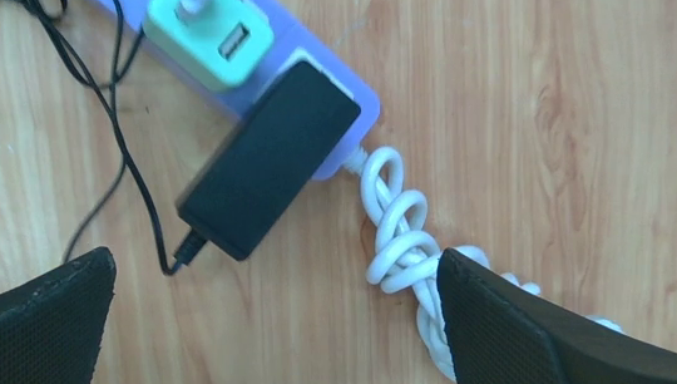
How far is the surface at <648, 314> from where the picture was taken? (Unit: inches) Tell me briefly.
Along the camera's viewing axis, the surface at <648, 314> is 13.2 in out.

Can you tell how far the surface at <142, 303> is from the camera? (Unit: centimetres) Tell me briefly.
The depth of the surface at <142, 303> is 24.7 cm.

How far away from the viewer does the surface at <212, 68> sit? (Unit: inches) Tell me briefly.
The surface at <212, 68> appears at a camera distance of 6.9 in.

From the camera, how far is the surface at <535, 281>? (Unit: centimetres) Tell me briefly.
The camera sees the surface at <535, 281> at a depth of 31.1 cm.

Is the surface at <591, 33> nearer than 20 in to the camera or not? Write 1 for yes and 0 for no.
1

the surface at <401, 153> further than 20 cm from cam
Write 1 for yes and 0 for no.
1

